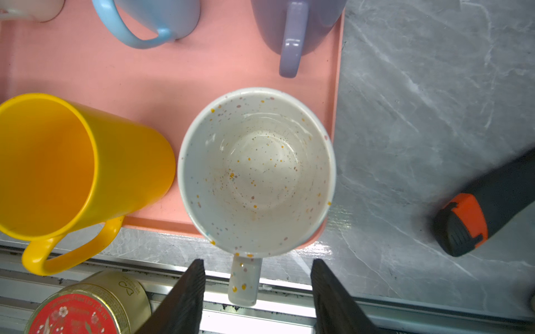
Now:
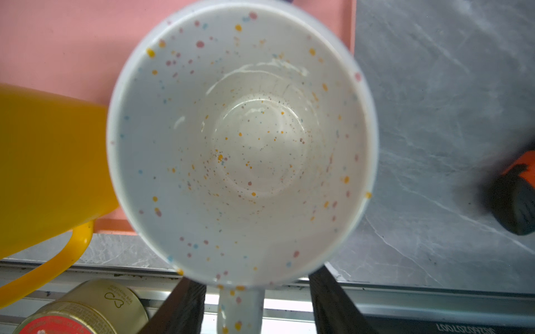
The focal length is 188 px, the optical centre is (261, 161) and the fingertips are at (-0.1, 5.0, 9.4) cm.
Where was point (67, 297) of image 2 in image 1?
[86, 281]
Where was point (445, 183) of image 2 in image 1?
[402, 212]
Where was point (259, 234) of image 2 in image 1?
[260, 230]
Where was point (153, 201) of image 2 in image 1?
[197, 197]
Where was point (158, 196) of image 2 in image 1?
[199, 195]
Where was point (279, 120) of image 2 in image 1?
[280, 151]
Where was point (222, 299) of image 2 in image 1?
[234, 268]
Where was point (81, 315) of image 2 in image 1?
[101, 295]
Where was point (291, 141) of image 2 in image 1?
[287, 168]
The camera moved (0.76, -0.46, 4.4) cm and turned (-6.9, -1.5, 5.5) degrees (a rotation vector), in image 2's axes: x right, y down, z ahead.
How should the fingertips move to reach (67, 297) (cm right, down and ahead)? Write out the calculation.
Same point in image 1: (86, 281)
Lens distortion: small
Without the rotation = (86, 281) rotated by (6.9, 1.5, -5.5) degrees = (116, 263)
Shift in x = 116 - 67 = 49 px
Pixels from centre = 116 - 261 = -145 px
Depth = (focal length · move right - pixels from centre · move ahead) / shift = (188 · 0.76 - (-145) · 4.4) / 49 = (142.88 - (-638)) / 49 = 780.88 / 49 = 15.9 cm
Right of the camera ≈ -16.4 cm
Down from the camera ≈ 10.8 cm
From the fingertips = (right, down, depth) - fingertips = (-16.4, 10.8, 15.9) - (-0.1, 5.0, 9.4) = (-16.3, 5.8, 6.5) cm
Between the fingers? no
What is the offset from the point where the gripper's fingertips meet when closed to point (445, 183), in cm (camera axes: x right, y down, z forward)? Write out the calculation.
Same point in image 1: (402, 212)
Lens distortion: small
Without the rotation = (402, 212) rotated by (6.9, 1.5, -5.5) degrees = (410, 175)
Shift in x = 410 - 445 = -35 px
Pixels from centre = 410 - 261 = 149 px
Depth = (focal length · move right - pixels from centre · move ahead) / shift = (188 · 0.76 - 149 · 4.4) / (-35) = (142.88 - 655.6) / (-35) = -512.72 / (-35) = 14.6 cm
Right of the camera ≈ 14.4 cm
Down from the camera ≈ 1.6 cm
From the fingertips = (right, down, depth) - fingertips = (14.4, 1.6, 14.6) - (-0.1, 5.0, 9.4) = (14.5, -3.4, 5.2) cm
Between the fingers? no
